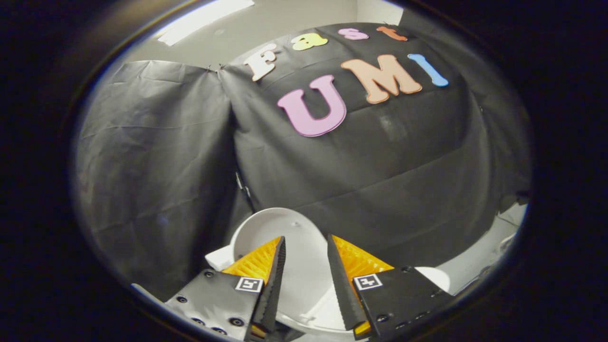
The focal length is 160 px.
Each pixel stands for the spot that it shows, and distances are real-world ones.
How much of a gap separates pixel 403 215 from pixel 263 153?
73.9cm

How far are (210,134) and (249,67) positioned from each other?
59.1cm

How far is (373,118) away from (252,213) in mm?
779

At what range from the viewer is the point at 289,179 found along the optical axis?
723mm

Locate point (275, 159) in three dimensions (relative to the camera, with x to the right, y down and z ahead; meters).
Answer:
(-0.160, -0.098, 0.746)

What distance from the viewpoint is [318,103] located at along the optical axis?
64.1cm

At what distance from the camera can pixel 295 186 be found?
0.713 metres

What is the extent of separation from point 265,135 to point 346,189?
0.506 metres

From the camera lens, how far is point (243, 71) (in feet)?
2.380

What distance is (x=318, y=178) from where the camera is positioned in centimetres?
68.0

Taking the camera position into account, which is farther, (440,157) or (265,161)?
(265,161)

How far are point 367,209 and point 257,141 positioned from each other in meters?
0.655

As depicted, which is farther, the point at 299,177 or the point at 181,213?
the point at 299,177

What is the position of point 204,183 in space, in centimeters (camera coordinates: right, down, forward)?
(-44.8, 2.9, 57.1)

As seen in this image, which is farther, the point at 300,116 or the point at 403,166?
the point at 300,116

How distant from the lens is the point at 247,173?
2.514 feet

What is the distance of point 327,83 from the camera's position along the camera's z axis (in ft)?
1.955

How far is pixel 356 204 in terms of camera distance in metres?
0.626

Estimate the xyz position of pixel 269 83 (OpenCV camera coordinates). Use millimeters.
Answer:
(-214, -597, 700)

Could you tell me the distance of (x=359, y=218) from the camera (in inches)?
24.37

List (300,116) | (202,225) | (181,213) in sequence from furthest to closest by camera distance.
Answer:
(300,116) → (202,225) → (181,213)

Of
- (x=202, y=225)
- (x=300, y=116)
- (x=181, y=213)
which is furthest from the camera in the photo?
(x=300, y=116)

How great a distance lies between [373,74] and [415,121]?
313 mm
